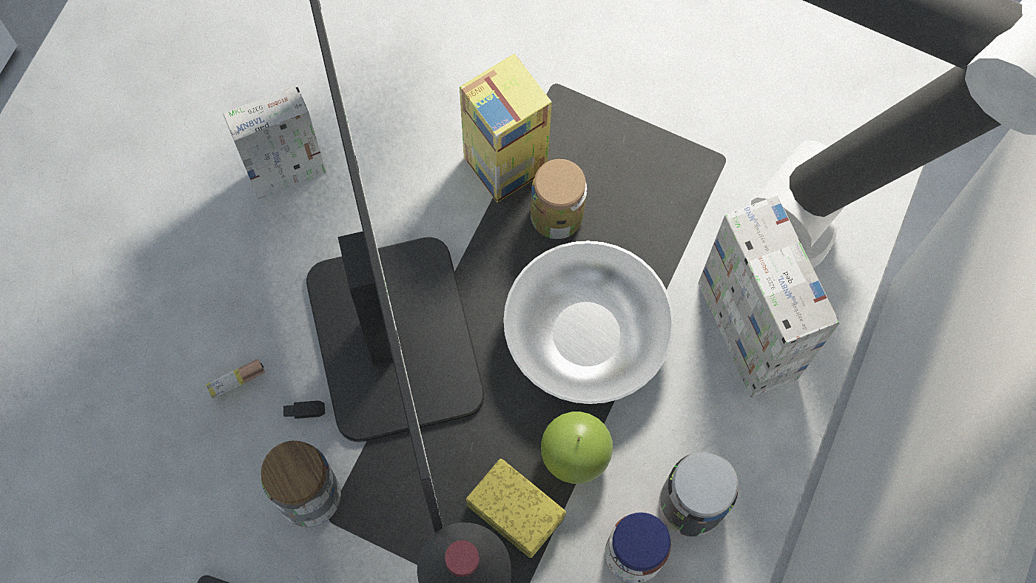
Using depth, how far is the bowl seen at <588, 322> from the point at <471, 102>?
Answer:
Roughly 0.30 meters
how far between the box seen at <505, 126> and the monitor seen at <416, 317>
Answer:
Roughly 0.26 meters
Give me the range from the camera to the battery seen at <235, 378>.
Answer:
Roughly 1.64 meters
